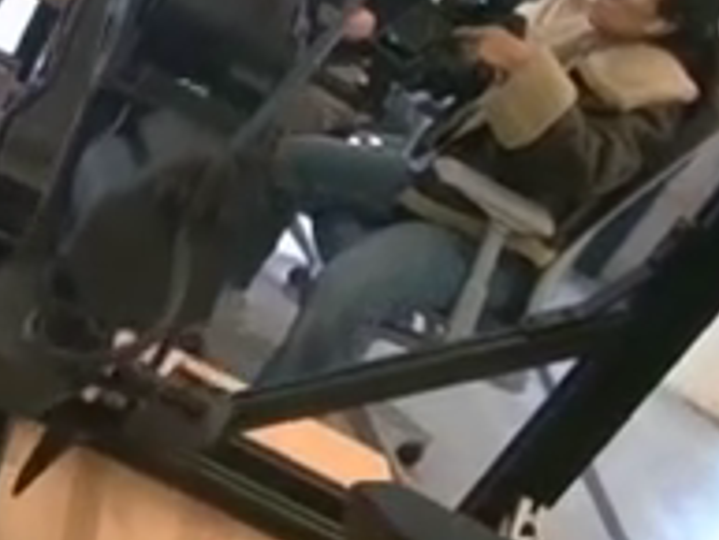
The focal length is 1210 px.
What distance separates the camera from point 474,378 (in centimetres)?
74.8

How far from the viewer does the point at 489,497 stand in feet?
2.575

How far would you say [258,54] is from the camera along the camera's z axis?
19.45 inches

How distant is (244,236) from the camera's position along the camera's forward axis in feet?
1.510

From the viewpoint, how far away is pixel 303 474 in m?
0.831

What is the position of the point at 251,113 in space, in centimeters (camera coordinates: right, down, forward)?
(-4.4, -6.2, 48.4)

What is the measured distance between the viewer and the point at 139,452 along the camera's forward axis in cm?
75.3

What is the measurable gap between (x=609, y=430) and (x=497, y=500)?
0.080 meters

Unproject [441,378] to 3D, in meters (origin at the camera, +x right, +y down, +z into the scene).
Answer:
(0.045, 0.065, 0.747)

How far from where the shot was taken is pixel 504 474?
779 millimetres

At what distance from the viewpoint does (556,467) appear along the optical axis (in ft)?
2.528

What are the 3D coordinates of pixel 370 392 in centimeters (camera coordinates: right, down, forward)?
(0.4, 7.5, 75.4)

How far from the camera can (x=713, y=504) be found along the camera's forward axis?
3.985 meters
